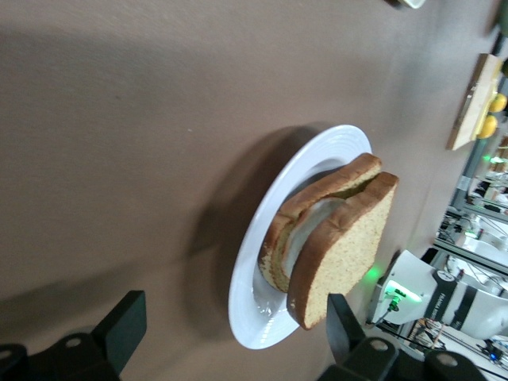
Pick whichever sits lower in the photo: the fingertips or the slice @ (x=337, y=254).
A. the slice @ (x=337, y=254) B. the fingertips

B

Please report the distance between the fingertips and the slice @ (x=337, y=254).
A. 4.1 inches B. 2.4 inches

A

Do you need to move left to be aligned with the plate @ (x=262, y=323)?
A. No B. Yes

A

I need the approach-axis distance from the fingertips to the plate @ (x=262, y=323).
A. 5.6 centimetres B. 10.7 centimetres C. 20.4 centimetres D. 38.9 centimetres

B

